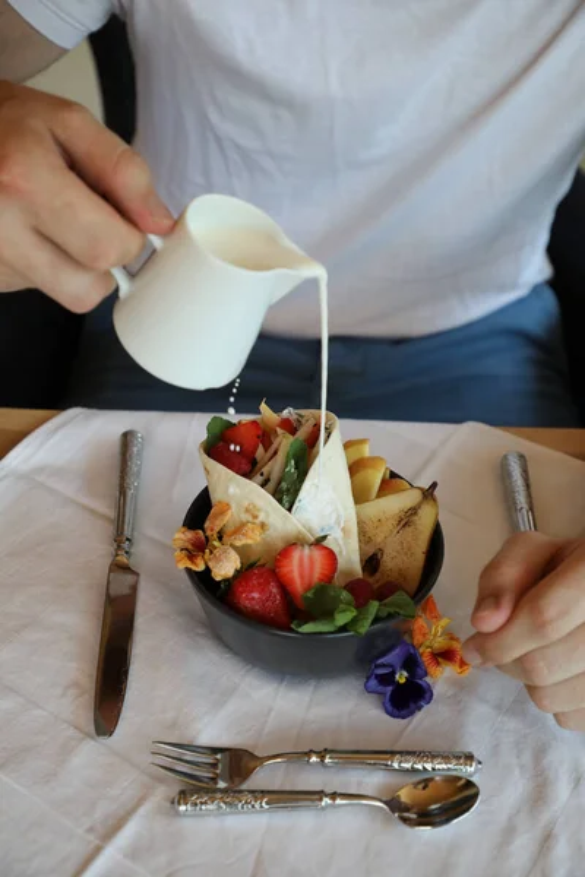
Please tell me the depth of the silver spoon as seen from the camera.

71.2 cm

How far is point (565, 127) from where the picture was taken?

105.5 cm

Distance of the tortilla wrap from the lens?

76.9 cm

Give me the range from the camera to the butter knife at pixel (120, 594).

82.6 cm

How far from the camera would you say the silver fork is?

72.8 cm

